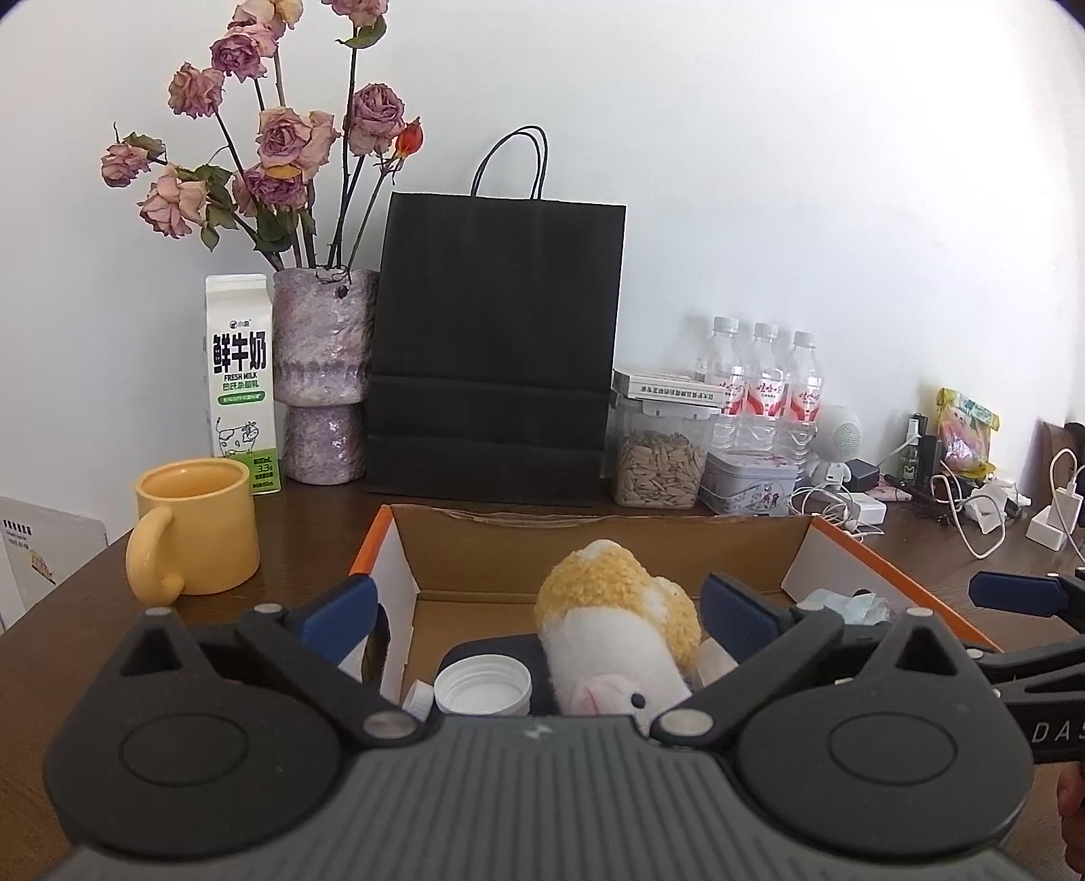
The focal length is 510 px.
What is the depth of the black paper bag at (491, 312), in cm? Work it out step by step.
Real size ≈ 24.9 cm
Opposite edges: (377, 302), (615, 324)
Size in the image = sqrt((615 - 377)^2 + (324 - 302)^2) = 239 px
Distance from the camera = focal length * real size / size in the image = 510 * 24.9 / 239 = 53.1 cm
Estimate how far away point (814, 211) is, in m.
0.596
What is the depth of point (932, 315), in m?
0.646
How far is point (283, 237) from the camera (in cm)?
46.0
